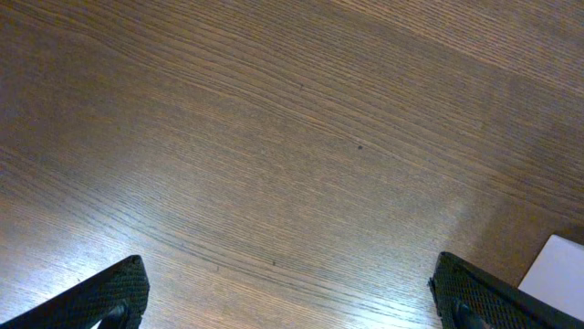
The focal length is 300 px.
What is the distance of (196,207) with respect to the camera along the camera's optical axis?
28.9 centimetres

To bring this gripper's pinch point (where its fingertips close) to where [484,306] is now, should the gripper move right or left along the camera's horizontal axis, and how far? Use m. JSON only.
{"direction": "right", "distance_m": 0.047}

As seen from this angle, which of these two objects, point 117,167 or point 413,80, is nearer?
point 413,80

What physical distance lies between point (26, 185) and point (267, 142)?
0.249 metres

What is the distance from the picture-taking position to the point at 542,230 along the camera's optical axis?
0.909 feet

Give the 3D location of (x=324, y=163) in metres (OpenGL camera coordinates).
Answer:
(0.029, 0.002, -0.274)

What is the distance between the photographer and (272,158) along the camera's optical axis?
10.85 inches

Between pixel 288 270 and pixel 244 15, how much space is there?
0.791 ft

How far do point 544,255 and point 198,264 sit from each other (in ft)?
1.083

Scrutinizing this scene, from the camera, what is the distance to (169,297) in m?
0.312

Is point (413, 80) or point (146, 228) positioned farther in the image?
point (146, 228)

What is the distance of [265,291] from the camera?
11.99 inches

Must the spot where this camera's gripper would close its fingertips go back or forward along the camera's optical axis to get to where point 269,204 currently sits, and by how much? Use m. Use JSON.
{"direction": "forward", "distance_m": 0.190}

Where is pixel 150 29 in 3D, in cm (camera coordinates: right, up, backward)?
(-12.5, 11.9, -25.8)

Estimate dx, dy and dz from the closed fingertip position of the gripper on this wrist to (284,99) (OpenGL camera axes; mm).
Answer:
(-7, 93, -169)

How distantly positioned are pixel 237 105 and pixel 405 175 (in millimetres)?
166

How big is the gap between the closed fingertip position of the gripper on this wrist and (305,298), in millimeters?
233

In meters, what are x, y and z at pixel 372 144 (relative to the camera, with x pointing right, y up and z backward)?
(0.072, 0.019, -0.269)

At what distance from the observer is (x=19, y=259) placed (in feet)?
1.020

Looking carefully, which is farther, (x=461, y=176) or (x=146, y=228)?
(x=146, y=228)

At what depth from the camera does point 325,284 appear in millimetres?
300

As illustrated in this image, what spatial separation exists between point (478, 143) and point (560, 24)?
11.3 cm

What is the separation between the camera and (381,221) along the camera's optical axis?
0.929ft

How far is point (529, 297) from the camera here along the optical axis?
0.065 meters

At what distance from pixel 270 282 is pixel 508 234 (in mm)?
236
